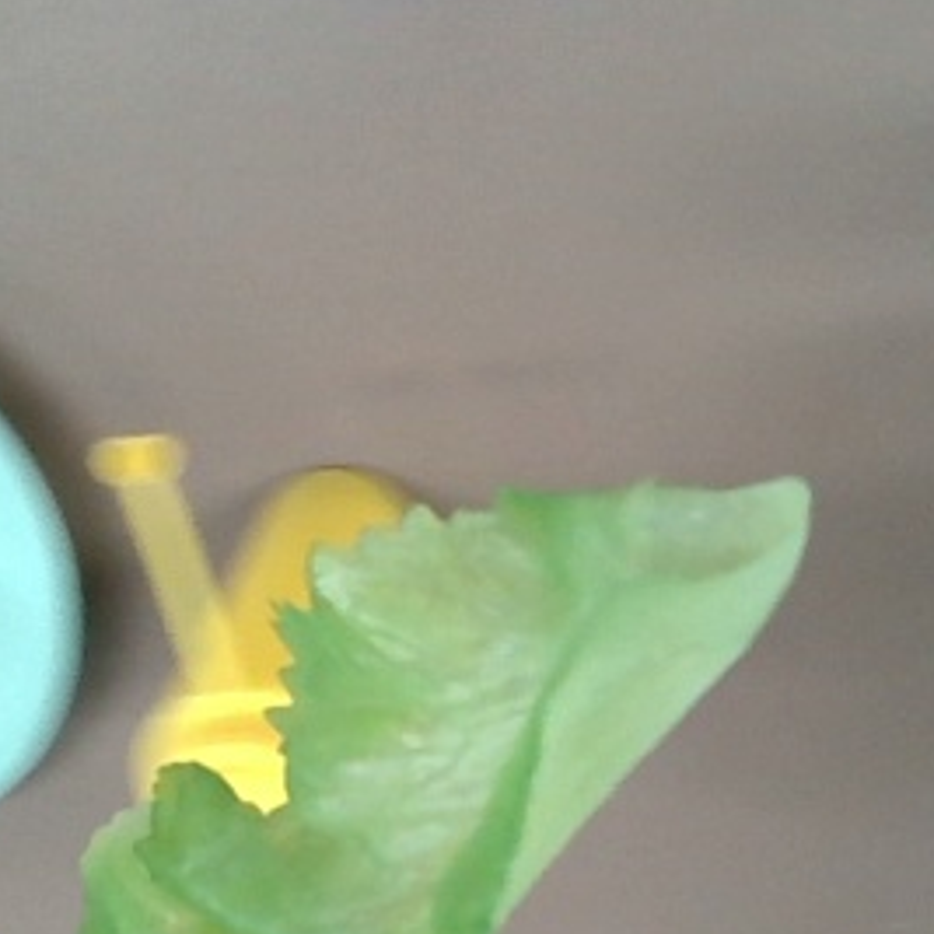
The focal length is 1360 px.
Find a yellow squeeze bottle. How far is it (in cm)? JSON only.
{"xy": [243, 634], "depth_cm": 32.1}
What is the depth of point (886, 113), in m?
0.355
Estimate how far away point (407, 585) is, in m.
0.141
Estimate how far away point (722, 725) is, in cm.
44.5
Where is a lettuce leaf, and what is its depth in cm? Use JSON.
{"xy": [494, 659], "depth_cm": 14.0}
